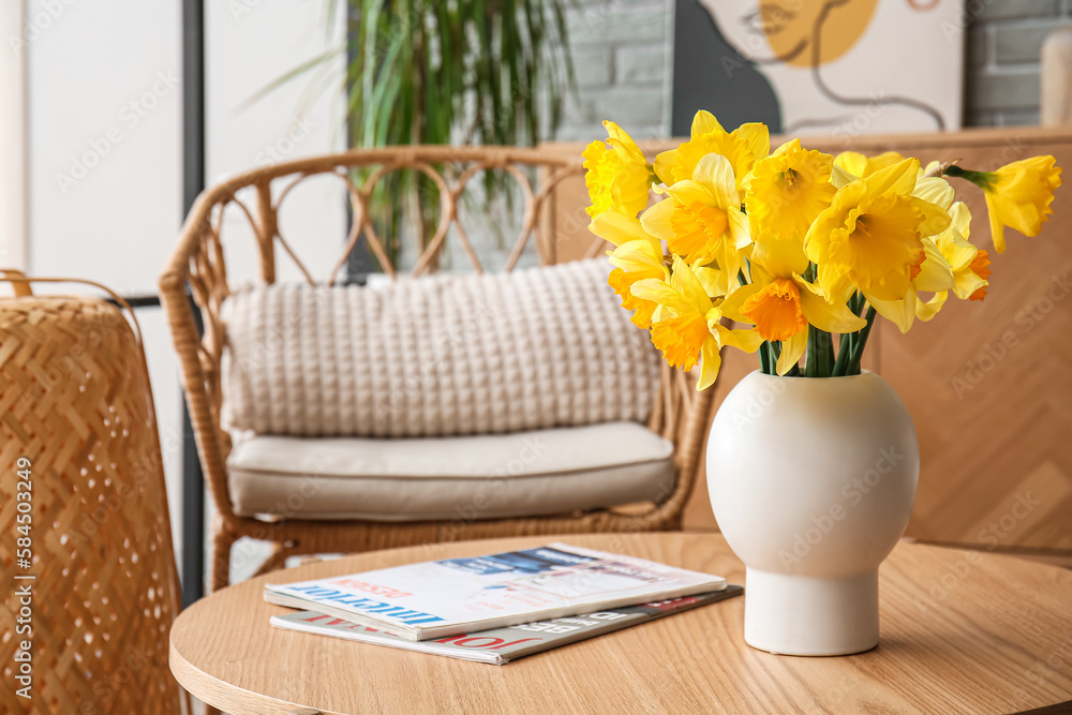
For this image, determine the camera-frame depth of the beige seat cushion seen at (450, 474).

Maybe 1.74m.

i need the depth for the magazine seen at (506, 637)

Depth: 1.06m.

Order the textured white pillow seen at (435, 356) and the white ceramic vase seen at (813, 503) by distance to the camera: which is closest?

It looks like the white ceramic vase is nearer.

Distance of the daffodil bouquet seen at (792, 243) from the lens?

Looks like 0.96m.

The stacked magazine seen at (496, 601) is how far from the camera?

Approximately 1.12m.

